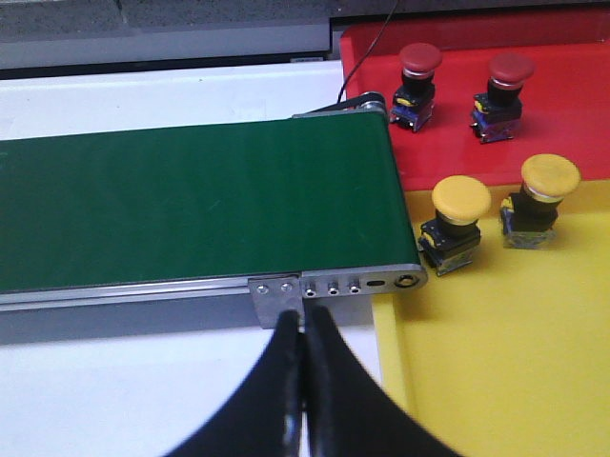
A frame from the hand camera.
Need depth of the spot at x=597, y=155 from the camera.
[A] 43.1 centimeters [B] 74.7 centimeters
[A]
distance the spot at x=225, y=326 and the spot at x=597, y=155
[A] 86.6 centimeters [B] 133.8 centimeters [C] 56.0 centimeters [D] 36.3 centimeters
[D]
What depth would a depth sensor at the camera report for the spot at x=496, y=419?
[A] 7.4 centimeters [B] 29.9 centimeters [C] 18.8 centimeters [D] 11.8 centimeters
[B]
